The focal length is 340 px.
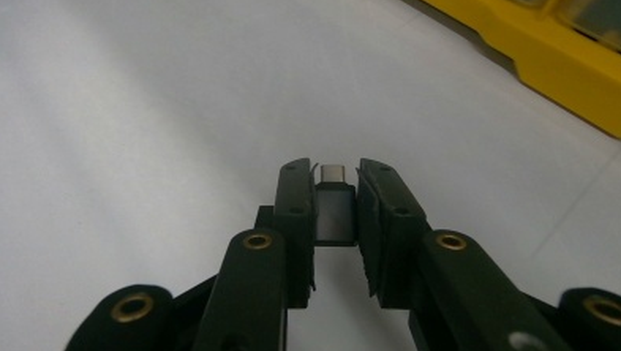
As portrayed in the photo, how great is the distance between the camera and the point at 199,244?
13.0 cm

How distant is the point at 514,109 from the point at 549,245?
0.221 ft

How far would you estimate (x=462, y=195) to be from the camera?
0.464 feet

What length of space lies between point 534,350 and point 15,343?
0.148 m

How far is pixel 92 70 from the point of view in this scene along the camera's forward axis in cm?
17.7

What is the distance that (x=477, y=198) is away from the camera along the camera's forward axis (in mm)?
140

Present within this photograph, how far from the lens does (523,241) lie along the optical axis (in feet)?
0.430

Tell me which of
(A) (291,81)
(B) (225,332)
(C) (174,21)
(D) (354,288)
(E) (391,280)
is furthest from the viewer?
(C) (174,21)

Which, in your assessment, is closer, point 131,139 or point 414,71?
point 131,139

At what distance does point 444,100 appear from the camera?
16.7cm

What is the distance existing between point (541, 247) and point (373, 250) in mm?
87

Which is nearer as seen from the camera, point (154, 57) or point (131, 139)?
point (131, 139)

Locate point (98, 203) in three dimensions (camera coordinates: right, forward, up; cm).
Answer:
(-8.6, 13.8, -1.1)

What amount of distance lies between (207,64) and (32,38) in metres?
0.103

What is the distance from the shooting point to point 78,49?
185 mm

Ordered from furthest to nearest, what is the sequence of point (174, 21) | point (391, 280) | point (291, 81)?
1. point (174, 21)
2. point (291, 81)
3. point (391, 280)

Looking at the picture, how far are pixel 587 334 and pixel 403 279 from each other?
33mm

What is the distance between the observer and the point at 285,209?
7.7 centimetres

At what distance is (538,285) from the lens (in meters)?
0.123

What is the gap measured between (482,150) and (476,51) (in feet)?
0.213

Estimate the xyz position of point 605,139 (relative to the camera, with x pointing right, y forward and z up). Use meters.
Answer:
(0.133, 0.154, 0.016)

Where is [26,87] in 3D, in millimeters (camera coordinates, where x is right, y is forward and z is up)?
(-143, 171, 44)

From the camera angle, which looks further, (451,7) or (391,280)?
(451,7)
